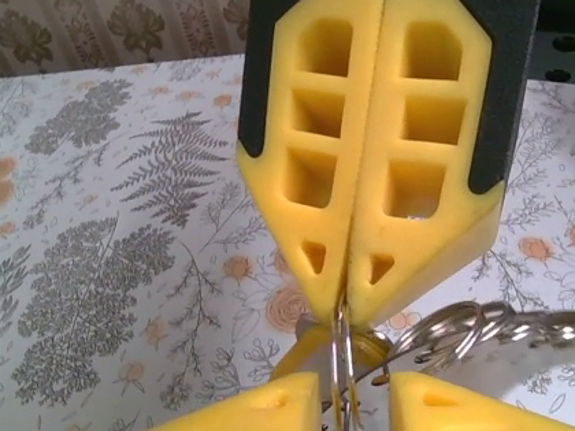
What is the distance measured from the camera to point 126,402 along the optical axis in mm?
320

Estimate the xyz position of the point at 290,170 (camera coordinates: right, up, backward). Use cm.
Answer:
(0.1, 0.9, -10.3)

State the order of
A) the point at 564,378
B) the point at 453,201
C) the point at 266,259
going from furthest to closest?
1. the point at 266,259
2. the point at 564,378
3. the point at 453,201

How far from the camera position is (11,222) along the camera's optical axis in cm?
45.7

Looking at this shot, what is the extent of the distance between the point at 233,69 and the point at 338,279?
515 millimetres

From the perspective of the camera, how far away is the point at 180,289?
37.3 cm

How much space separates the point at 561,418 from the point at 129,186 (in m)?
0.363

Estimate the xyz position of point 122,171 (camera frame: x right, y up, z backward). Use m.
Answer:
(-0.142, 0.039, -0.482)

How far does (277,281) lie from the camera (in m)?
0.362

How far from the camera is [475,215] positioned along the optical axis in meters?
0.088

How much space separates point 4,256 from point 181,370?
191 millimetres

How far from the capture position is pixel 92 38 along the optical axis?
670 mm

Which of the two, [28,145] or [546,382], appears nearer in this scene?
[546,382]

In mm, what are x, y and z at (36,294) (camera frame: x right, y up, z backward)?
(-174, -55, -394)

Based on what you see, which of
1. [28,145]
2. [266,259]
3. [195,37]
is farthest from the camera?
[195,37]

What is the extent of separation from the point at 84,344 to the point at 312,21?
0.314m

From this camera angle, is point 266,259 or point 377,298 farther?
point 266,259

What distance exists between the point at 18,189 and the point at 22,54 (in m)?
0.288

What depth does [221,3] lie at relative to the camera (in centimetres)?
62.0

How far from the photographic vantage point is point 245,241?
15.51 inches

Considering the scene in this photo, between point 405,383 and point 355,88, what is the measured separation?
5.0cm

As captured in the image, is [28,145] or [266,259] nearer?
[266,259]

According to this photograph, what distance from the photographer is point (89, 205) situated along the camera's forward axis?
0.455m
